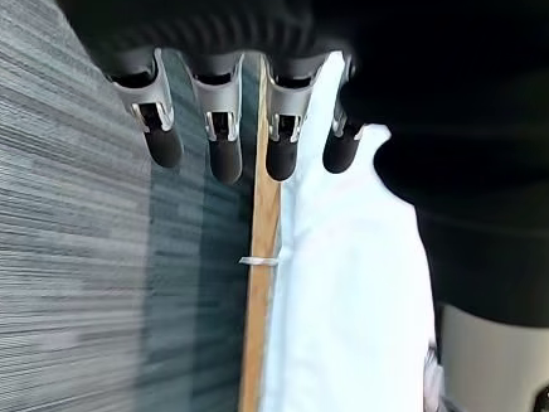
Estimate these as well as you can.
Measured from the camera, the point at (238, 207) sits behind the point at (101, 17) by 38 in.
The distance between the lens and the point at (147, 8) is 3 in.
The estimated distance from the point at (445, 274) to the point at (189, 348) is 34 in.
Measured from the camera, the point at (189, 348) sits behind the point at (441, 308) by 31 in.
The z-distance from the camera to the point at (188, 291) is 34 in.
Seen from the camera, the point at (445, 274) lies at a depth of 3 in.
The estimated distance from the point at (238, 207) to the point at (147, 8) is 39 in.
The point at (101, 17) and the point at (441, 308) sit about 3 in from each other.
